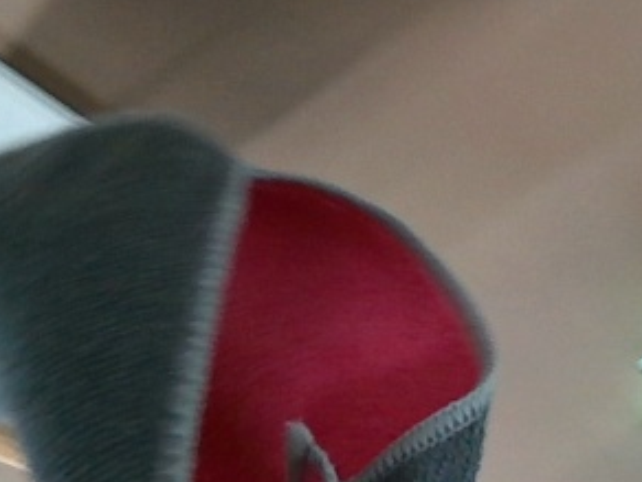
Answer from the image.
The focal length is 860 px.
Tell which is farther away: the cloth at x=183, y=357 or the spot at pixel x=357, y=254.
spot at pixel x=357, y=254
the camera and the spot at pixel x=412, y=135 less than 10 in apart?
no
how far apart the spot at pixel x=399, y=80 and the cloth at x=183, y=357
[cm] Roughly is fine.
25
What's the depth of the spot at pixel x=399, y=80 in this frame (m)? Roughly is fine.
0.41
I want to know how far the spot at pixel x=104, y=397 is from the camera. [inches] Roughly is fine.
7
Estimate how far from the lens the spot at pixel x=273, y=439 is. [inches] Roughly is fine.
8
